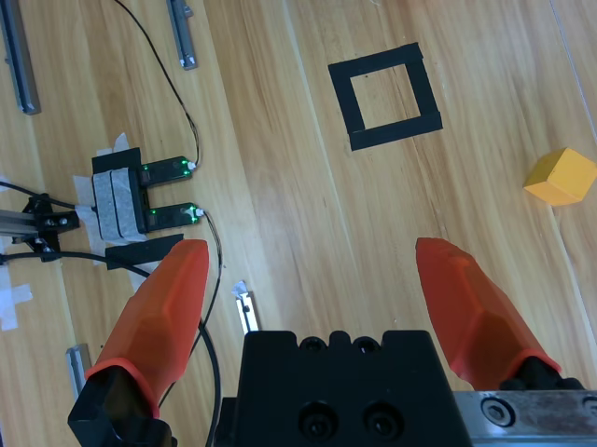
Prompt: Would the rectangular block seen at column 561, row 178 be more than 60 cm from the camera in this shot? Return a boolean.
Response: false

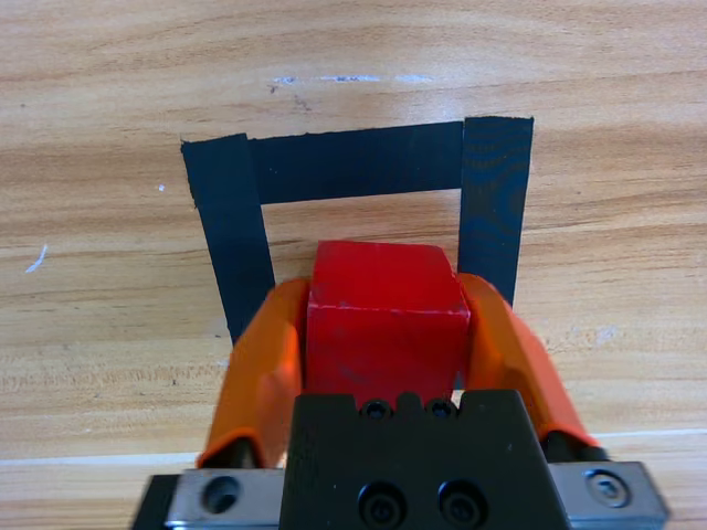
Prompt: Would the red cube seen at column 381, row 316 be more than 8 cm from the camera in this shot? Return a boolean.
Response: true

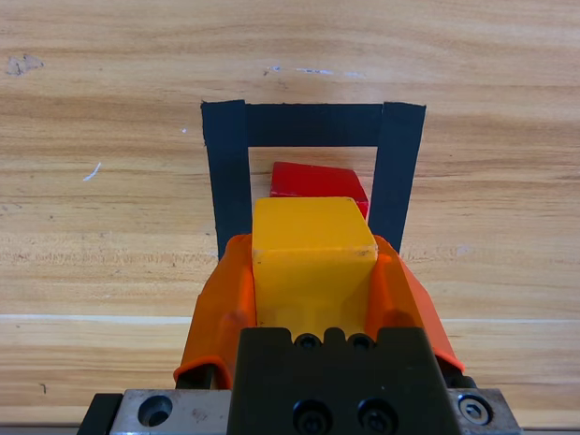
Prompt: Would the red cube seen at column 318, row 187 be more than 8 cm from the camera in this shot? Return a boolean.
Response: true

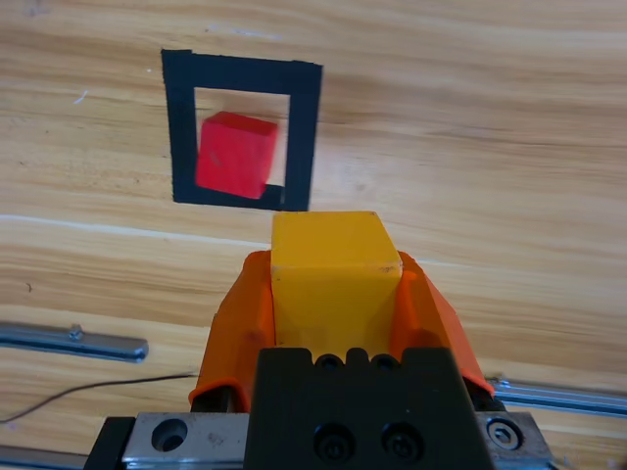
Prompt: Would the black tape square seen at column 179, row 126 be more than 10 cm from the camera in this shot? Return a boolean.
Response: true

